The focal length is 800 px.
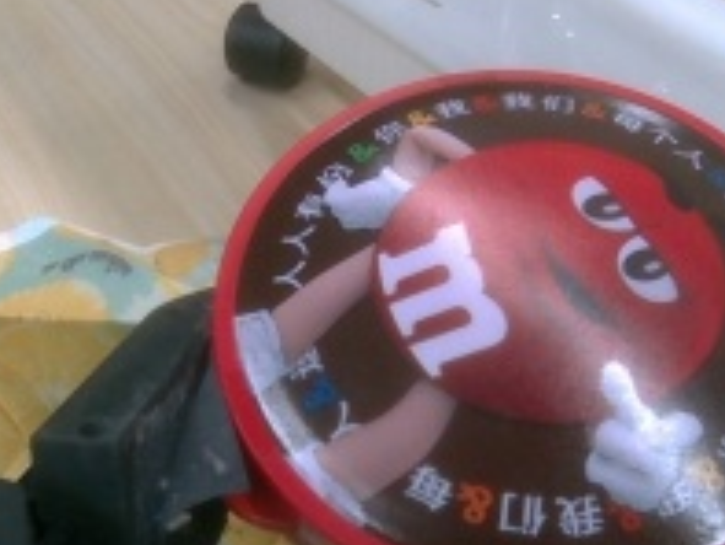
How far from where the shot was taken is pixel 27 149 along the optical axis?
350mm

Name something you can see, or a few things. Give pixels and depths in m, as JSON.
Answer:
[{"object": "red candy tin", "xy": [539, 336], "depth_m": 0.077}]

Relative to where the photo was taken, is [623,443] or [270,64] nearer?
[623,443]

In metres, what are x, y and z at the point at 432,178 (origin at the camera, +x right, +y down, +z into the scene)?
(0.008, -0.011, 0.090)

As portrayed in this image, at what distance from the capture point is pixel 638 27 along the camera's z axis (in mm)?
355

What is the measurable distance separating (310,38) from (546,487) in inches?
11.09

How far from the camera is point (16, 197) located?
33.0 cm

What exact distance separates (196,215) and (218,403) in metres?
0.247

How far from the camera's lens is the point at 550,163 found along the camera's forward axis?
9.0 cm

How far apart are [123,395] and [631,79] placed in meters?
0.303

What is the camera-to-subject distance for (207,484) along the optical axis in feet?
0.248

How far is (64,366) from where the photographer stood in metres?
0.226

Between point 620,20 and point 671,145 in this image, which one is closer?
point 671,145

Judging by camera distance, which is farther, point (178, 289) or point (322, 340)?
point (178, 289)

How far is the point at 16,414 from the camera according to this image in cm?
23.3

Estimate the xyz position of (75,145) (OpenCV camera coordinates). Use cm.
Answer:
(-12.0, -5.4, 35.2)

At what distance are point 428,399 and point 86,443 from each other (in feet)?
0.097

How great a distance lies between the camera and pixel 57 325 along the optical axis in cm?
20.7
